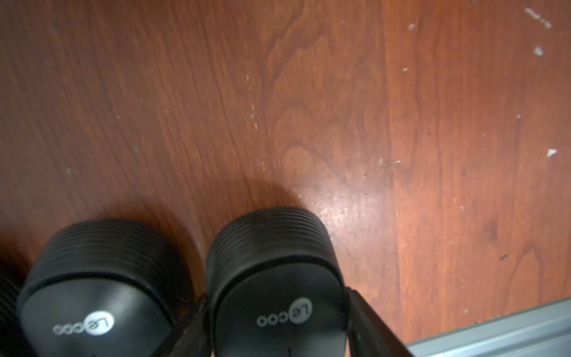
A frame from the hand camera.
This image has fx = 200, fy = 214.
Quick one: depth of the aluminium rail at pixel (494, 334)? approximately 14.3 cm
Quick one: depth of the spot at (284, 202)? approximately 10.5 cm
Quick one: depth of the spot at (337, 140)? approximately 10.2 cm
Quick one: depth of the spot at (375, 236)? approximately 11.6 cm
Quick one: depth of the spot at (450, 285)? approximately 13.0 cm
